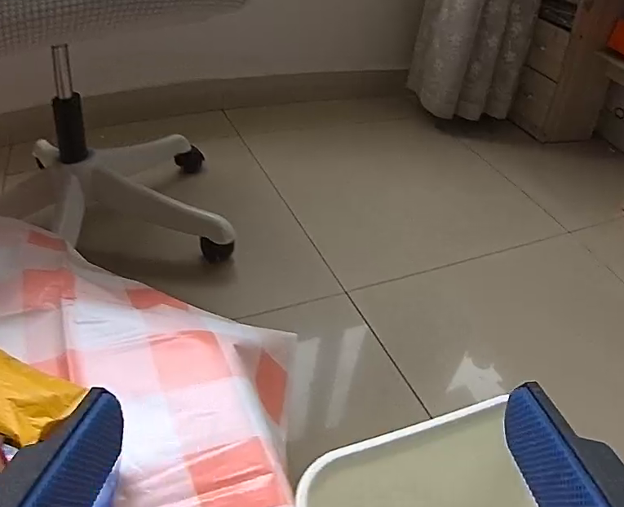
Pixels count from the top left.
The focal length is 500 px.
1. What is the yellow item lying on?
The yellow item is on the red and white checked cloth.
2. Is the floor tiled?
Yes, it is tiled.
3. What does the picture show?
A gripper's view of a room with a tiled floor, a wheeled chair base, a checked plastic cloth and a pale tray.
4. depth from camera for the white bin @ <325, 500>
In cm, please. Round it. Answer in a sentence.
Measured from the camera, the white bin @ <325, 500> is 33 cm away.
